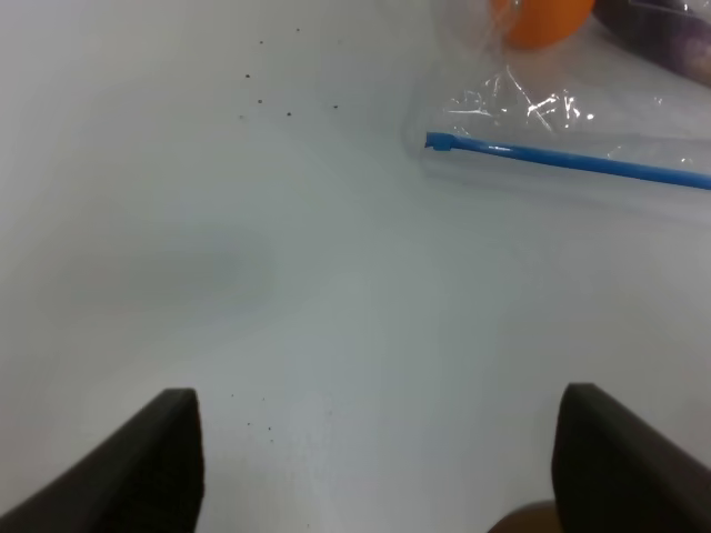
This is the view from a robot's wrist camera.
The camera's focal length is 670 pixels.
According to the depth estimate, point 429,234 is 438mm from the camera.
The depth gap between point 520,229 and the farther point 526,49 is 83mm.
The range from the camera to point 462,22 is 537mm.
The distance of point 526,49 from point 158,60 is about 278mm.
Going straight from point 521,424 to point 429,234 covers 136mm.
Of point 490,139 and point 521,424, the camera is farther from point 490,139.
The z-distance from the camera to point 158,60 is 493mm.
